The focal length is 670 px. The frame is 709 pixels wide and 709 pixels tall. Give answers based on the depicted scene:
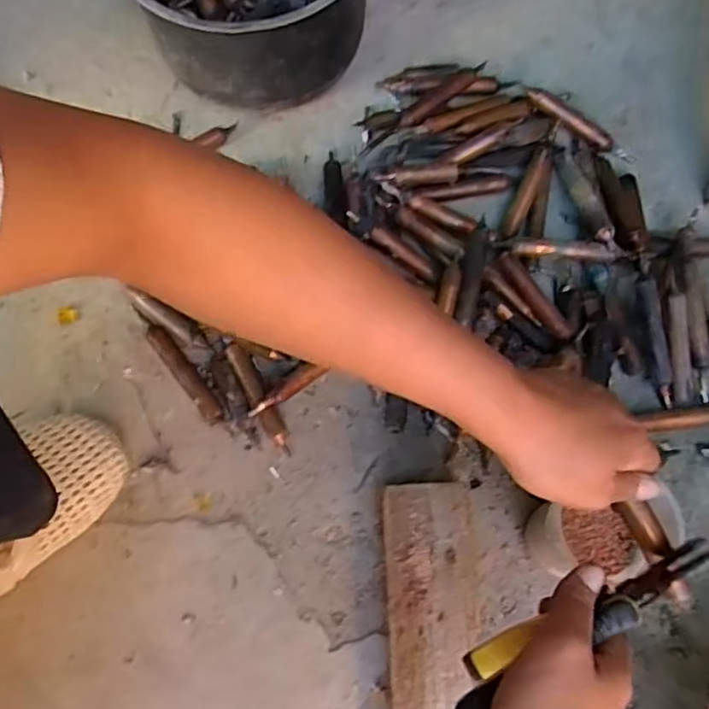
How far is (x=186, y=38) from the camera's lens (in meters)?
0.575

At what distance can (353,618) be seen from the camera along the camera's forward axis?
0.557 metres

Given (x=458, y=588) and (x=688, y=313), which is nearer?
(x=458, y=588)

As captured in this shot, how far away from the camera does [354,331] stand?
12.23 inches

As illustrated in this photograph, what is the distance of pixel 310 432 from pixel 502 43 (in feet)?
1.528

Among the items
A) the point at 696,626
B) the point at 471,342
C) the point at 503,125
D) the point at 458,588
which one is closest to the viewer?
the point at 471,342

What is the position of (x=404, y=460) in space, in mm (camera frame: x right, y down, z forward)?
(45, 95, 599)

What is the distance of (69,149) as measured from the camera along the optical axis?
257 millimetres

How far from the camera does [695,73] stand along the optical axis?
69.7 centimetres

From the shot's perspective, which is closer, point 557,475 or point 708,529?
point 557,475

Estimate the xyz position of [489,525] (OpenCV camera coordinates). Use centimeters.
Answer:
(11.9, 15.0, 58.5)

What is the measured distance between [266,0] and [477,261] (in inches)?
13.29

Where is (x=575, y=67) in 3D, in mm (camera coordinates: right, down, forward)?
(237, -309, 718)

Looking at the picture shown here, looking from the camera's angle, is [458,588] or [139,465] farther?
[139,465]

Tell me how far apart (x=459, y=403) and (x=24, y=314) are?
0.476 m

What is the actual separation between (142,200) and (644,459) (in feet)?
0.964

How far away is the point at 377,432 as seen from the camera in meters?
0.602

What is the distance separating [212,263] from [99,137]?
0.066 meters

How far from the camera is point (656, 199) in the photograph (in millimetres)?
681

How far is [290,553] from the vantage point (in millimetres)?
570

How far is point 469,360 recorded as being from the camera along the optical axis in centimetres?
33.1

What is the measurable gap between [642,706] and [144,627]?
0.412m

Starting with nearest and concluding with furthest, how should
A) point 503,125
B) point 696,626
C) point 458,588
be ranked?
point 458,588, point 696,626, point 503,125
